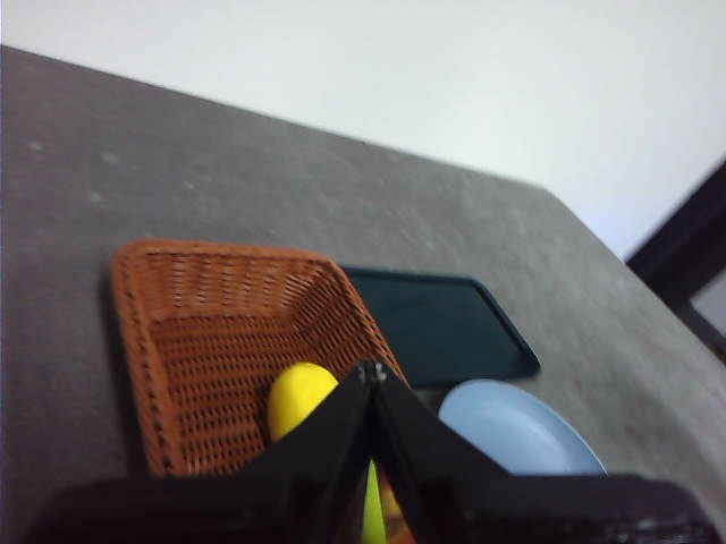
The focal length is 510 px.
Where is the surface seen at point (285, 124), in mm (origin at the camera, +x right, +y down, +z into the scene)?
(-133, -230, 795)

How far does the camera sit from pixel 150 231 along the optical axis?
48.2 centimetres

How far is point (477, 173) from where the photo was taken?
105.4cm

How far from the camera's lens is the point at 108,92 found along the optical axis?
624 mm

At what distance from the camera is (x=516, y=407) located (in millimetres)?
534

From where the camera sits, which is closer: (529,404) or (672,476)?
(529,404)

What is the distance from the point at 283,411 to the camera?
1.114 ft

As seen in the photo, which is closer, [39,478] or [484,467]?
[484,467]

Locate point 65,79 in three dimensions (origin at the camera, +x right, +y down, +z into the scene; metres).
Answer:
(-0.354, -0.223, 0.598)

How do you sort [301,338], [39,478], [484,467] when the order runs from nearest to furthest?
[484,467] → [39,478] → [301,338]

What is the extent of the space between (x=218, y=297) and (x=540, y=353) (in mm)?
419

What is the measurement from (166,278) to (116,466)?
0.452ft

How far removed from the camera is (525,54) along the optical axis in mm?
872

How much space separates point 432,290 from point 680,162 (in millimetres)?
982

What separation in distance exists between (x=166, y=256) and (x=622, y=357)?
2.134 feet

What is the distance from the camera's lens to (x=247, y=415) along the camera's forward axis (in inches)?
14.70

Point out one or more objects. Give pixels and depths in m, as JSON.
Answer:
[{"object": "basket", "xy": [217, 341], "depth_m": 0.409}]

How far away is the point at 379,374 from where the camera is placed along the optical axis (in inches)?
4.74
